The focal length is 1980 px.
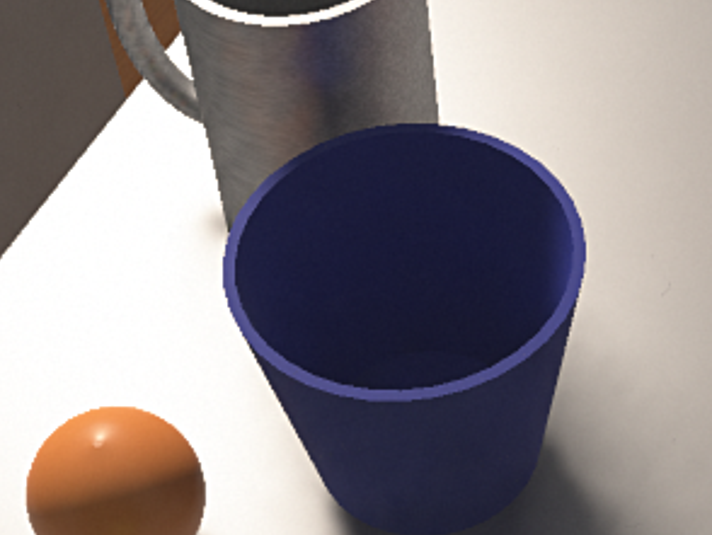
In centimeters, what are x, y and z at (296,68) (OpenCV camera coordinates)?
(-1.5, -4.9, 49.6)

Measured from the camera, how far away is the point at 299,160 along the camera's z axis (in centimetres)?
49.4

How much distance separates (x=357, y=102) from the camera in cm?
50.9

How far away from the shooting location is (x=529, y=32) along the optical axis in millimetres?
627

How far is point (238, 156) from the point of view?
531 millimetres

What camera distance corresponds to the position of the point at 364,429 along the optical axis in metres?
0.459

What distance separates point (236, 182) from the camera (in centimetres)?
54.2

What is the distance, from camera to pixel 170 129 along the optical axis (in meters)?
0.615

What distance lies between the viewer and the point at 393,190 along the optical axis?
0.509 m

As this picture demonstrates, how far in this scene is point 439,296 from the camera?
0.531 meters
